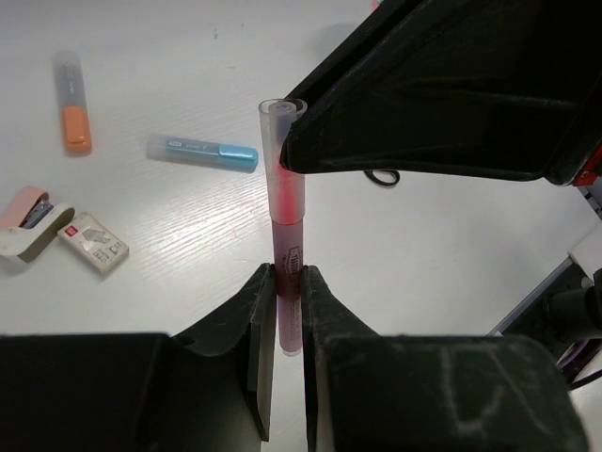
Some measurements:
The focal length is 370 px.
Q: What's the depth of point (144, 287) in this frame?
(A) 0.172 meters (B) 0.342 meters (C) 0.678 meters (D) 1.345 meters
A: (B) 0.342 meters
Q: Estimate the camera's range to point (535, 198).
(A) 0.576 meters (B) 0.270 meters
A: (A) 0.576 meters
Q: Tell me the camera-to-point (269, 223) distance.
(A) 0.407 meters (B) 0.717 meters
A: (A) 0.407 meters
